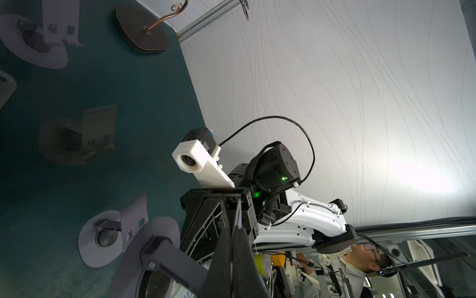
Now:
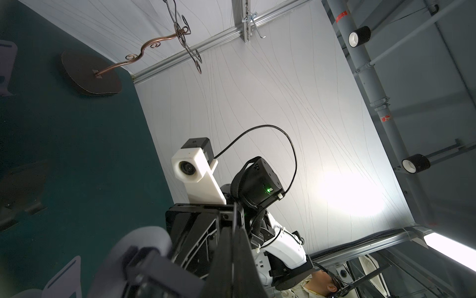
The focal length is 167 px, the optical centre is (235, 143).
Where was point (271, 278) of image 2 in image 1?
[313, 241]
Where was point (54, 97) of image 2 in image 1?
[114, 52]
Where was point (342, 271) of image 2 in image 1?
[394, 250]
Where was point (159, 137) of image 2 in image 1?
[203, 98]
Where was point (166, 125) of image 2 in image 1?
[210, 85]
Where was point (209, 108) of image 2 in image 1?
[254, 65]
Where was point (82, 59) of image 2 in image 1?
[133, 14]
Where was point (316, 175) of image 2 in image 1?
[377, 144]
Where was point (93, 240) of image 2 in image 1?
[154, 182]
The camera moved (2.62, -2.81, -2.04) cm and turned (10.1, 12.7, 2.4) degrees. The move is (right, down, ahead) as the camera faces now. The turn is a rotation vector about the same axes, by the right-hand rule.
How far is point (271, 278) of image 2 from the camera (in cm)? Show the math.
Match in image 1: (313, 241)
Lens distortion: small, but non-square pixels can throw off triangulation
Depth ≈ 45.0 cm
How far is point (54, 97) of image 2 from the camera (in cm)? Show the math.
Match in image 1: (114, 52)
Lens distortion: small, but non-square pixels can throw off triangulation
Depth ≈ 40.0 cm
